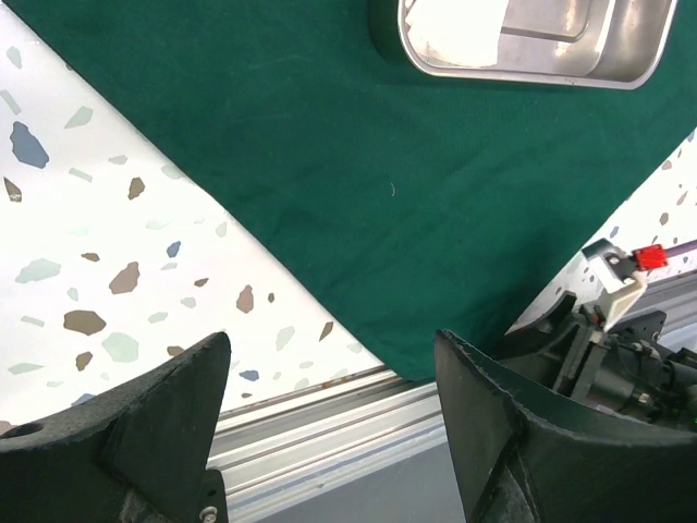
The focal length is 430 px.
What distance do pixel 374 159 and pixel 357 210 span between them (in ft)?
0.120

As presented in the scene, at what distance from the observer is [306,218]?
28.1 centimetres

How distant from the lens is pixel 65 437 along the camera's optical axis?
0.216 feet

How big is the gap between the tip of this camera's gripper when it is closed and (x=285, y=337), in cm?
17.4

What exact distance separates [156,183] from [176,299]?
73 mm

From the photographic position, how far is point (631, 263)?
33.3 centimetres

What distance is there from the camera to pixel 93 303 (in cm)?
24.2

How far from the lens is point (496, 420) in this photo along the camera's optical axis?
0.287ft

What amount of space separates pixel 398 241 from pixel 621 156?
264 millimetres

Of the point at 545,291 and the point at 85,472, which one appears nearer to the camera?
the point at 85,472

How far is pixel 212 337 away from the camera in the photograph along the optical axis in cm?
13.5

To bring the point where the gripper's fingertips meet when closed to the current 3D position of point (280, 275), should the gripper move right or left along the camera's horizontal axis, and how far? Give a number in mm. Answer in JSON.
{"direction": "left", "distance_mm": 43}

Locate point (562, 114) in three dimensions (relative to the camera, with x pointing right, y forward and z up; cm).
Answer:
(17.5, 35.6, 12.7)

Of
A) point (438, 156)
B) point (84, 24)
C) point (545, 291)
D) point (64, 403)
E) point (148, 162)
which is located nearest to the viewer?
point (84, 24)

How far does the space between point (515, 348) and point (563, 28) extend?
27.5cm

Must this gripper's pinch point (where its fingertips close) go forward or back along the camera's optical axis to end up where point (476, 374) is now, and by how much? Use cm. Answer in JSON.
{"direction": "back", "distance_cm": 4.7}

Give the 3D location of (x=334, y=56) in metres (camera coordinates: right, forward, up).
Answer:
(-0.012, 0.250, 0.124)

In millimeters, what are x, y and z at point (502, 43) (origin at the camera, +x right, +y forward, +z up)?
(105, 302, 159)

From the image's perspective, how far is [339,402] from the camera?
36.6 cm

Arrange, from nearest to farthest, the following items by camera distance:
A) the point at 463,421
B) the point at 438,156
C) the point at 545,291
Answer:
the point at 463,421 < the point at 438,156 < the point at 545,291

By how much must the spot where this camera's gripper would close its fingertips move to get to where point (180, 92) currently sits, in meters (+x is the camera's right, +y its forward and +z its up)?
(-0.083, 0.072, 0.115)

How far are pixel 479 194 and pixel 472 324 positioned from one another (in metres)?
0.128

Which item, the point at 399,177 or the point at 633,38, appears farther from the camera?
the point at 633,38

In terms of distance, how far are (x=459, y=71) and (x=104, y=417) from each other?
241mm

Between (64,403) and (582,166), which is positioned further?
(582,166)

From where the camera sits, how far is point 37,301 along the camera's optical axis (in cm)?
22.8

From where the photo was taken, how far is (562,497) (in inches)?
2.43
